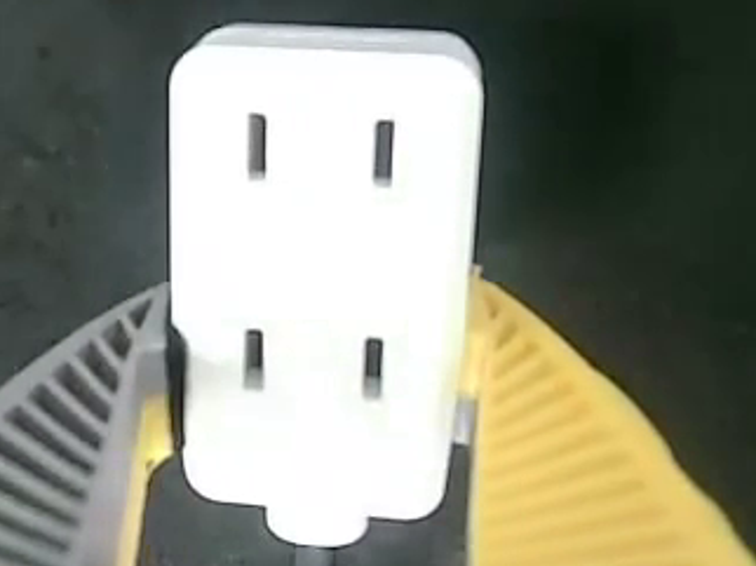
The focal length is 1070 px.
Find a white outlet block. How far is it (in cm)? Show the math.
Position in the image: (325, 144)
Opposite edges: (312, 543), (328, 29)
Size in the image = √((328 - 312)² + (543 - 29)²) = 514 px
Real size ≈ 5.5 cm
Depth = focal length · real size / size in the image = 1070 · 5.5 / 514 = 11.4 cm
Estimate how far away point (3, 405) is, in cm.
10.4
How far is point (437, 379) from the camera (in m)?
0.109
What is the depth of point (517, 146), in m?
0.134
